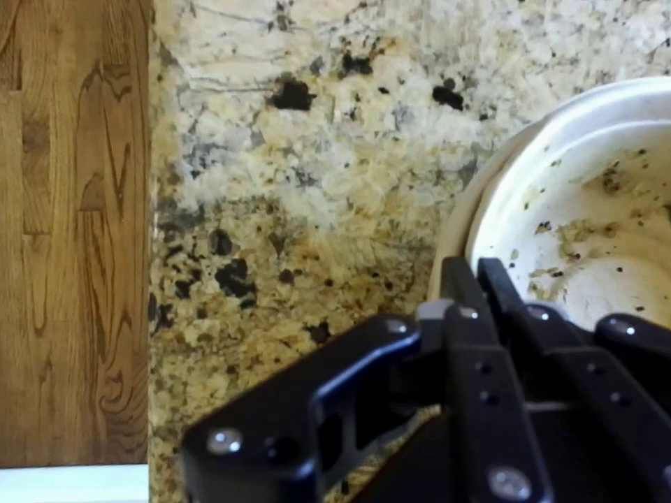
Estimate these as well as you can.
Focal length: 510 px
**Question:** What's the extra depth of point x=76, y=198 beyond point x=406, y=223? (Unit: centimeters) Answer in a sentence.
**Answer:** With point x=406, y=223 set to zero depth, point x=76, y=198 sits at 94.9 cm.

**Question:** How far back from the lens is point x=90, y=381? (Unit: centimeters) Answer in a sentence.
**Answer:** The camera sees point x=90, y=381 at a depth of 121.0 cm.

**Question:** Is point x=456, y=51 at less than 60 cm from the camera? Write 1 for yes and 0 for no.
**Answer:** 1

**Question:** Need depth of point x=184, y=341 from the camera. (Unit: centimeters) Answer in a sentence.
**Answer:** Point x=184, y=341 appears at a camera distance of 26.4 cm.

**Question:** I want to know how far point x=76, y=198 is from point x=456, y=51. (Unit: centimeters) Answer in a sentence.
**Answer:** The Euclidean distance from point x=76, y=198 to point x=456, y=51 measures 114.4 cm.

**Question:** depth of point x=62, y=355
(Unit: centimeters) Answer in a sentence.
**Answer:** From the viewpoint of this photo, point x=62, y=355 is 121.2 cm away.

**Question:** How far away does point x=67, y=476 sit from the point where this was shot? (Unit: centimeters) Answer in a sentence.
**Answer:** Along the camera's viewing axis, point x=67, y=476 is 117.2 cm out.

